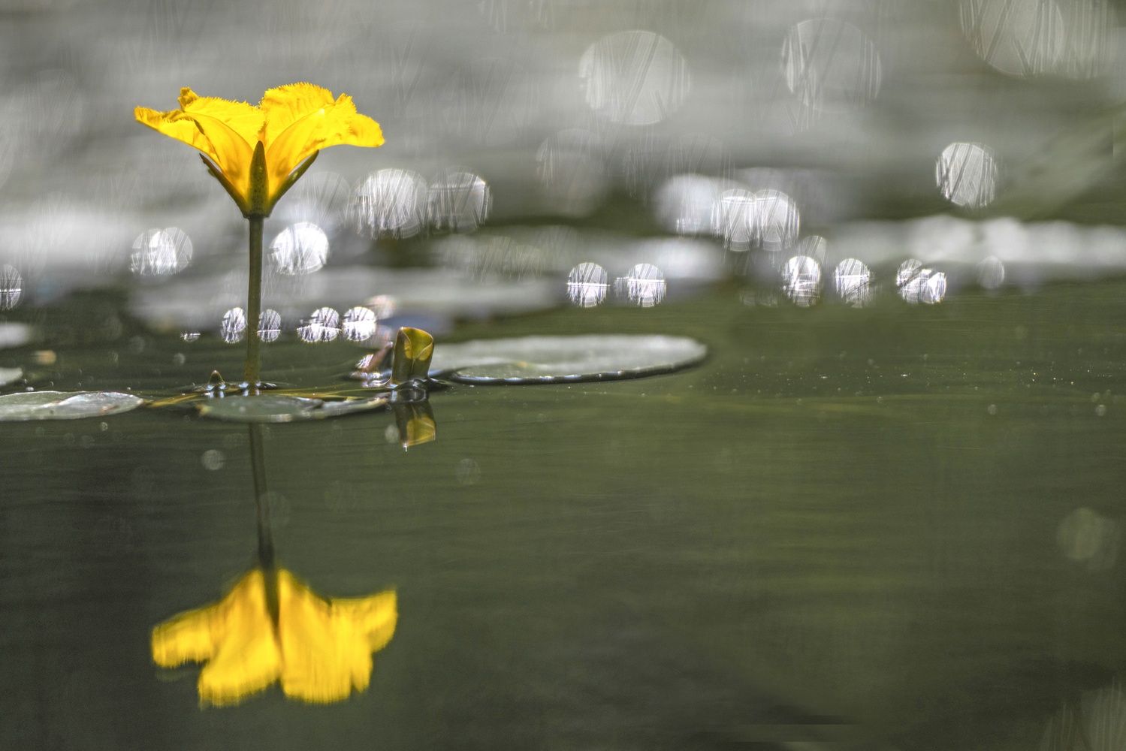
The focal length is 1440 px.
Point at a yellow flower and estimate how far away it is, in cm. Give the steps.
Position in the image: (263, 137)
Edges: (141, 122), (381, 133)
Apparent span = √((381 - 141)² + (133 - 122)²) = 240 px
Physical span ≈ 3.5 cm
Depth = focal length · physical span / apparent span = 1440 · 3.5 / 240 = 21.0 cm
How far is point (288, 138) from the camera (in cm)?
21.1
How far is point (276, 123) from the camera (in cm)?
20.7
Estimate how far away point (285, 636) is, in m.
0.14
